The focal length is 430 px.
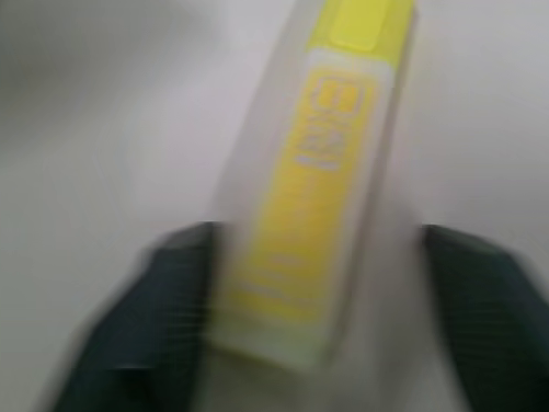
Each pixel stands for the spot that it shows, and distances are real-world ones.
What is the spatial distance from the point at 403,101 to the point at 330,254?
0.188ft

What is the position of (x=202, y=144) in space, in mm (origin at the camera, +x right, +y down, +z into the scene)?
(-19, -17, 117)

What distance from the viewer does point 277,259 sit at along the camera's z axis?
8.7cm

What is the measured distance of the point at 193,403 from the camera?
0.239 ft

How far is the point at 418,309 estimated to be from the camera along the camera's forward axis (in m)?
0.094

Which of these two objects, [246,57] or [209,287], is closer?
[209,287]

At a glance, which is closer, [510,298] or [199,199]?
[510,298]

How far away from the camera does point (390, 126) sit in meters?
0.116

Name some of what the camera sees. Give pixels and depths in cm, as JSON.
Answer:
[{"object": "yellow highlighter", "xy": [315, 199], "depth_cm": 9.0}]

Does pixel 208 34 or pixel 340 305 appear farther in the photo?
pixel 208 34

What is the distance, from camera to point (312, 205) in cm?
9.0

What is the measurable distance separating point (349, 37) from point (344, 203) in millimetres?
49

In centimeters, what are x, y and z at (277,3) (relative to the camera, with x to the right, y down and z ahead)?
(0.1, -6.6, 14.2)

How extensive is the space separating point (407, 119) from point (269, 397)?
0.079 meters

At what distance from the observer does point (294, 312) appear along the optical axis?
8.3 cm

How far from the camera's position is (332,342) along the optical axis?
0.085 metres

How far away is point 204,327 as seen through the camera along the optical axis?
81 mm
